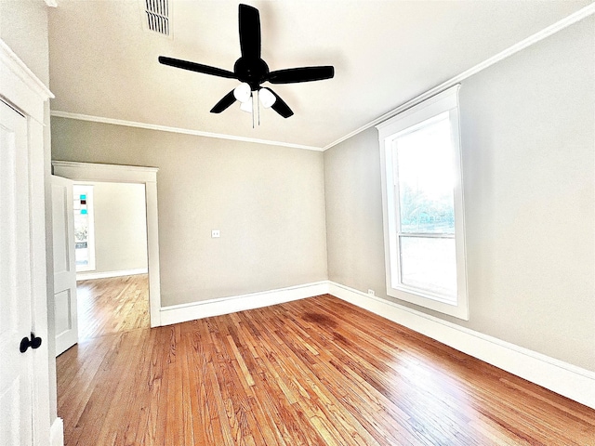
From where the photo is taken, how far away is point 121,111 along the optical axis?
9.52 ft

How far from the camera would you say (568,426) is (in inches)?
60.8

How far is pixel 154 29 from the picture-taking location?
5.65ft

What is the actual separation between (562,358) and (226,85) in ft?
12.1

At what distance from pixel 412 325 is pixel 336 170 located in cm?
269

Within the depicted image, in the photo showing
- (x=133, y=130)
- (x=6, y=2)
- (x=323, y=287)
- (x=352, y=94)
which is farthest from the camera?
(x=323, y=287)

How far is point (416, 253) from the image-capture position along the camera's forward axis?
10.0 ft

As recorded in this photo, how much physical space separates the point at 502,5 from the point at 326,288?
13.6 feet

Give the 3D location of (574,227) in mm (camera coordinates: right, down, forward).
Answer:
(2027, 31, 1762)

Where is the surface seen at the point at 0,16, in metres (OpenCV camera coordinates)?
(-1.31, -0.91, 1.06)

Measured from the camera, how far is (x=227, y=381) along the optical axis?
6.93 feet

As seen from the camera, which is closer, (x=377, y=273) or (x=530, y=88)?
(x=530, y=88)

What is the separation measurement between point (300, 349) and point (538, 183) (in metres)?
2.64

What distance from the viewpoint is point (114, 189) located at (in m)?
6.93

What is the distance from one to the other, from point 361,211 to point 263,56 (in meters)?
2.50

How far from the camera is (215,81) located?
92.2 inches

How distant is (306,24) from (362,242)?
2859 mm

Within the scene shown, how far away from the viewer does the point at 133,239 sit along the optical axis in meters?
7.22

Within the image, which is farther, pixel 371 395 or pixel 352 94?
pixel 352 94

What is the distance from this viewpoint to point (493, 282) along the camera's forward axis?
2223 millimetres

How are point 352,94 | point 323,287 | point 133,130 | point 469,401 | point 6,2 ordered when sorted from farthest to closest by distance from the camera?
point 323,287 → point 133,130 → point 352,94 → point 469,401 → point 6,2

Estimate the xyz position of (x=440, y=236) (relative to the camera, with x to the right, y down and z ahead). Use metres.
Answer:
(1.63, 0.15, 2.75)

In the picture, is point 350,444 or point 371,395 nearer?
point 350,444
